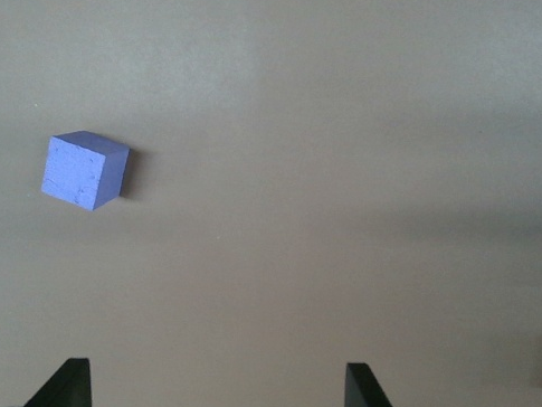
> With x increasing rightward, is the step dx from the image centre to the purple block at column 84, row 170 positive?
no
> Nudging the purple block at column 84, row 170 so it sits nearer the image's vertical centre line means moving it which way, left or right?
right
